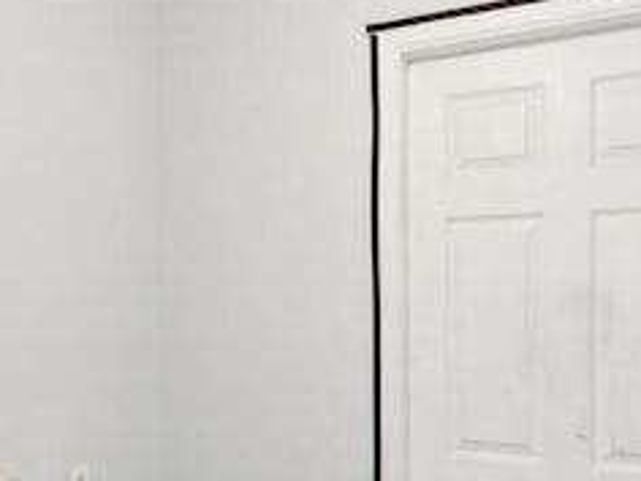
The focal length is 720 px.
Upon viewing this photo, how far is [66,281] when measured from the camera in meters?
1.87

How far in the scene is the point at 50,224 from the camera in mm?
1840

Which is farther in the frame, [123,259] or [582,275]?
[123,259]

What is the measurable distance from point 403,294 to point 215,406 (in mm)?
643

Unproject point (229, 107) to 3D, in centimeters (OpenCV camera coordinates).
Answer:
(-26, -37, 212)

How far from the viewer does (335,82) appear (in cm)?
197

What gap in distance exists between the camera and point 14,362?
67.4 inches

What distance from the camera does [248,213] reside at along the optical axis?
2.06m

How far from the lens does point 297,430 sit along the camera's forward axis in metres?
1.93

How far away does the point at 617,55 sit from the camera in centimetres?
169

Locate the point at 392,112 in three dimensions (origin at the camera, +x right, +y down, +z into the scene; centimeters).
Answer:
(19, -32, 189)

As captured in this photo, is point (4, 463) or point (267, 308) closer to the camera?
point (4, 463)

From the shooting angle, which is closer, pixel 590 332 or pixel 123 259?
pixel 590 332

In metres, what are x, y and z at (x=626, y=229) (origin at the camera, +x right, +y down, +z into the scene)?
(0.72, -0.02, 1.66)

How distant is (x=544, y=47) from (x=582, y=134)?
0.78 feet

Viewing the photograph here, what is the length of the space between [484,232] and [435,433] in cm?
53

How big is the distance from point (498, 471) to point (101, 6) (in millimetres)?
1622

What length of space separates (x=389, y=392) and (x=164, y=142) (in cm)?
101

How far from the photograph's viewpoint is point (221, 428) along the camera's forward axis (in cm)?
203

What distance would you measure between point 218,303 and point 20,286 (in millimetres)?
542

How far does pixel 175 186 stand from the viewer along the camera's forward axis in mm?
2178
